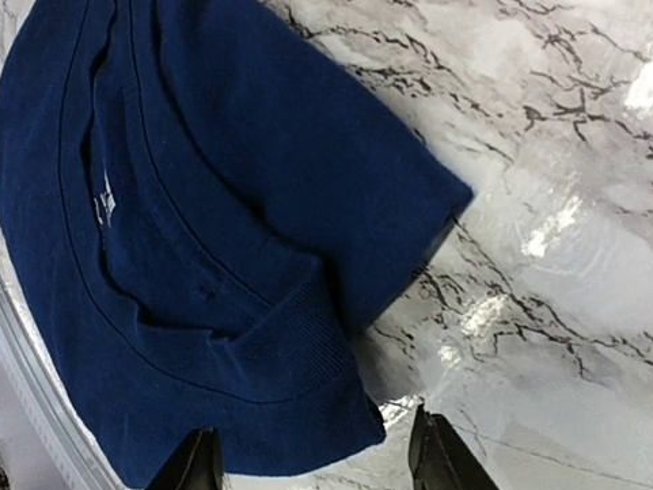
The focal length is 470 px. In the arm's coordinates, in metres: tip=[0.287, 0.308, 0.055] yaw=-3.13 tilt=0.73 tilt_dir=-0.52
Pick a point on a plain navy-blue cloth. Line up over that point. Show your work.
Plain navy-blue cloth: at (216, 206)
Going straight down, the gripper lands at: (365, 403)
Offset right in the image ~ -0.047 m
Offset up in the image ~ 0.050 m
Image right, in the arm's axes = (cos(yaw), sin(yaw)) = (cos(-3.13), sin(-3.13)) = (-1.000, -0.012)
Image up, in the arm's axes = (-sin(yaw), cos(yaw)) = (0.012, -1.000)
Move = offset right * image right + offset up * image up = -0.047 * (-1.000, -0.012) + 0.050 * (0.012, -1.000) = (0.048, -0.049) m
New position = tip + move = (0.287, 0.308) + (0.048, -0.049) = (0.335, 0.259) m
Distance to move = sqrt(0.048**2 + (-0.049)**2) = 0.069 m
Lined up before moving (within 0.02 m)? 0.069 >= 0.02, so no
